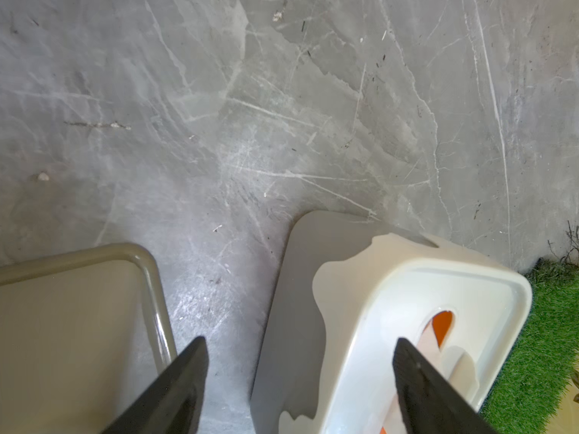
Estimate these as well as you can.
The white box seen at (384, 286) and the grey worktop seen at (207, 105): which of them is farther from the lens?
grey worktop
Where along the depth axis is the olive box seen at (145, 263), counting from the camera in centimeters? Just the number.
16.4
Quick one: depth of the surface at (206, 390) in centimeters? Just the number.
20.5
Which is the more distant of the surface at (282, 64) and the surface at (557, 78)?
surface at (557, 78)
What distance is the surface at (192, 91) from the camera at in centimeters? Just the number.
15.2
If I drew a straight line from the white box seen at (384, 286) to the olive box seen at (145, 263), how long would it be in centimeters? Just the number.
14.2
